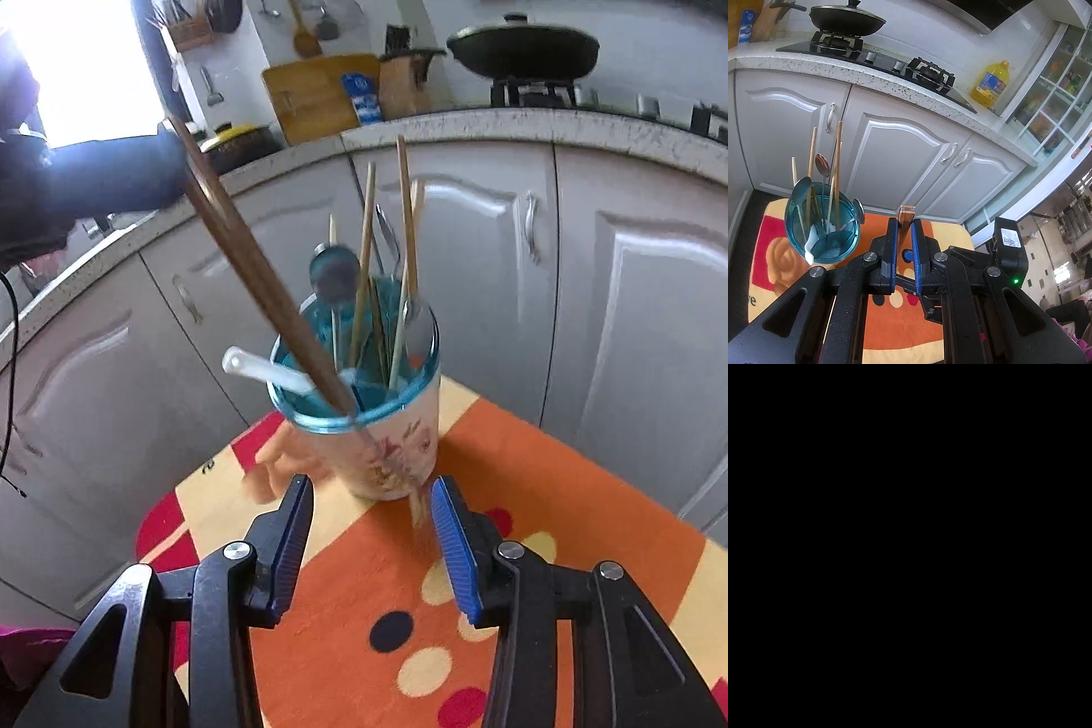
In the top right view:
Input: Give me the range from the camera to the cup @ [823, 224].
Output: 10.8 inches
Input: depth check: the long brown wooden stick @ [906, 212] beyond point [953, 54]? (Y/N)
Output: N
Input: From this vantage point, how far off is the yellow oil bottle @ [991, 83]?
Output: 32.4 inches
